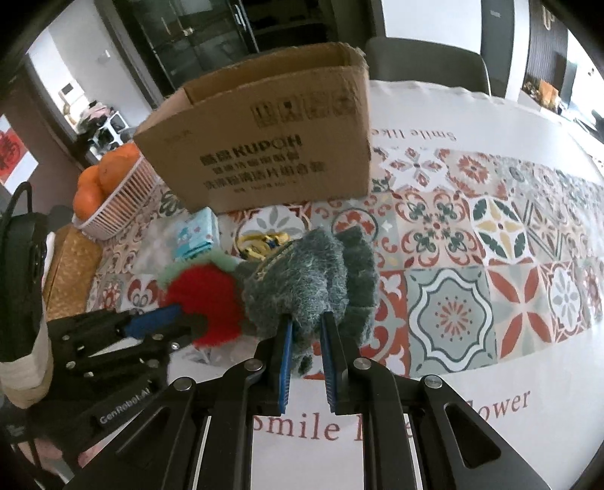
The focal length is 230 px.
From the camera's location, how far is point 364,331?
14.3cm

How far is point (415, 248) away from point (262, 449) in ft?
0.792

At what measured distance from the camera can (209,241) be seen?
237mm

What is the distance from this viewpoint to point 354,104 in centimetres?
15.0

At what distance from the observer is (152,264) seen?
0.281 metres

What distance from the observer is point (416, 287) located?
197mm

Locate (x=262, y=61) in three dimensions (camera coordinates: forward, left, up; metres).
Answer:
(0.213, 0.055, 0.253)

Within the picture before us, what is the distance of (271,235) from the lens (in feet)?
0.771

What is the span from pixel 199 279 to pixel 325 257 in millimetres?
112

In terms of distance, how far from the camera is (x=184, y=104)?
0.801ft

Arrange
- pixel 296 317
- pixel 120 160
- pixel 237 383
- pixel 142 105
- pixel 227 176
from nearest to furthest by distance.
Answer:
pixel 237 383 < pixel 296 317 < pixel 227 176 < pixel 120 160 < pixel 142 105

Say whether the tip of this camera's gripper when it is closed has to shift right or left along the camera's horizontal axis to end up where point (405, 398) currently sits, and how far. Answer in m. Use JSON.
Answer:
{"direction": "right", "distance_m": 0.032}

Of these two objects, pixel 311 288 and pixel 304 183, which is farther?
pixel 304 183

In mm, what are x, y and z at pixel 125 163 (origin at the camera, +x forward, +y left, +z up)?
(285, 310, 166)

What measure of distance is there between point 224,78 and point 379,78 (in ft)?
1.372

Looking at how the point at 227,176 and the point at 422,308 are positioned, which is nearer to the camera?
the point at 422,308

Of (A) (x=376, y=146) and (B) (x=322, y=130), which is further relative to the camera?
(A) (x=376, y=146)

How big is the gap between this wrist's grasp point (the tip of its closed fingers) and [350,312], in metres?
0.031

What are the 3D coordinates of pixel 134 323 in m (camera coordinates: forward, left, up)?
(0.133, 0.126, -0.048)

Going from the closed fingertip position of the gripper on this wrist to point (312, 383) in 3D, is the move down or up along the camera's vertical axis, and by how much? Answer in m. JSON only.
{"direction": "down", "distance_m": 0.068}

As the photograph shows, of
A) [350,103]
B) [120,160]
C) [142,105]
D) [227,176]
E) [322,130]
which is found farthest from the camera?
[142,105]

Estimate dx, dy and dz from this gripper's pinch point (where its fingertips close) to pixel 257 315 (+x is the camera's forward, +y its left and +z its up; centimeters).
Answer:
(0.9, 3.0, 0.2)

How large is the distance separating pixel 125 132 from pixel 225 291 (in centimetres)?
188.9

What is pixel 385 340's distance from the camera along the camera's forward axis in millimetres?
182

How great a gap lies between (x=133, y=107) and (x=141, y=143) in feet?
5.726

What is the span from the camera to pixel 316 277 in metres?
0.126

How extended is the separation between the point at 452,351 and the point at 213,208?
12.01 inches
